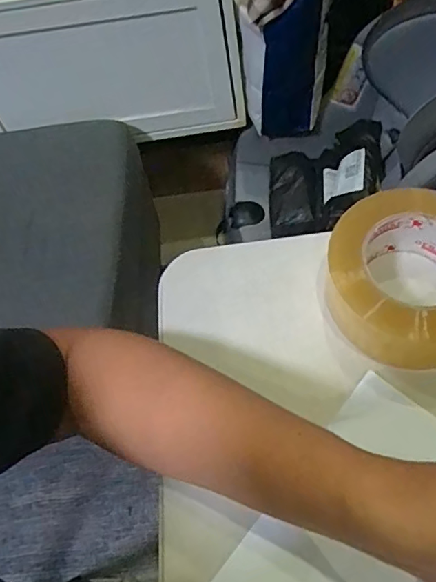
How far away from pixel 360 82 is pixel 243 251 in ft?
2.753

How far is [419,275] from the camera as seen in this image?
0.400 metres

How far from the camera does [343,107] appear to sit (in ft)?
3.788

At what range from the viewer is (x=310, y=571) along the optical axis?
30.6 centimetres

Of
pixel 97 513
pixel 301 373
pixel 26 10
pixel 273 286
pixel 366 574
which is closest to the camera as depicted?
pixel 366 574

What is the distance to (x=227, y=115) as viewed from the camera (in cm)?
115.7

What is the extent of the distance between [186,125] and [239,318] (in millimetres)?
866

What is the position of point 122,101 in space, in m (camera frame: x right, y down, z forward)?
(-0.214, -0.431, 1.186)

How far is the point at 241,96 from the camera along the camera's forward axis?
1120mm

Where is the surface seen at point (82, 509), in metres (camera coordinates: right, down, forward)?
(-0.269, 0.439, 1.055)

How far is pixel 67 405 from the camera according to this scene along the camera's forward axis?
0.330m

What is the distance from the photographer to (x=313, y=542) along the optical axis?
31.4 centimetres

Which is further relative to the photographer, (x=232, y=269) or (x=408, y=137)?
(x=408, y=137)

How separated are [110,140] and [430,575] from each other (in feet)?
3.752

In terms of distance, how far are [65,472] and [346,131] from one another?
3.169 ft

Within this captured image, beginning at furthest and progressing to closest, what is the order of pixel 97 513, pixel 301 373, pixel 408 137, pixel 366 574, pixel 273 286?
pixel 97 513 → pixel 408 137 → pixel 273 286 → pixel 301 373 → pixel 366 574

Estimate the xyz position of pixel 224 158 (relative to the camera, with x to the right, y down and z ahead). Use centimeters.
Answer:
(2.2, -37.2, 143.9)

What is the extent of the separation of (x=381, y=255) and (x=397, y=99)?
0.807m

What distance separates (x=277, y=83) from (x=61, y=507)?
97.7 cm

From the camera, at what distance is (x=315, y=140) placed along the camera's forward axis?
118.8 centimetres

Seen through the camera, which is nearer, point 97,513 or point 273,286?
point 273,286

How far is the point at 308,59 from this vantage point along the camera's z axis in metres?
1.029

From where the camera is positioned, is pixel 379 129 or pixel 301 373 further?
pixel 379 129
